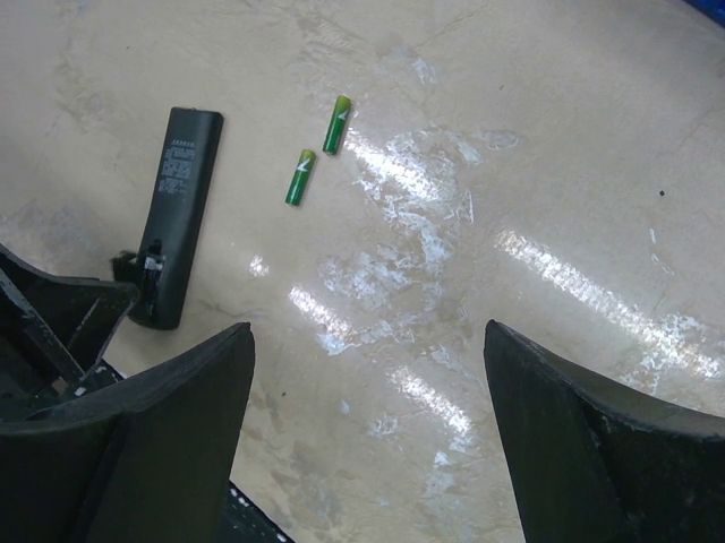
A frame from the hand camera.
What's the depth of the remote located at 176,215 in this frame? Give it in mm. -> 357 mm
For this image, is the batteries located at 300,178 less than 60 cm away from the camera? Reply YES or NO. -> YES
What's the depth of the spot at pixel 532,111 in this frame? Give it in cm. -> 30.1 cm
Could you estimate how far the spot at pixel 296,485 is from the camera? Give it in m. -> 0.335 m
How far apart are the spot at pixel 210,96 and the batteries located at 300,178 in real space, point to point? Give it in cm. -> 11.9 cm
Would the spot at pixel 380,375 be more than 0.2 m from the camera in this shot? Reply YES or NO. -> YES
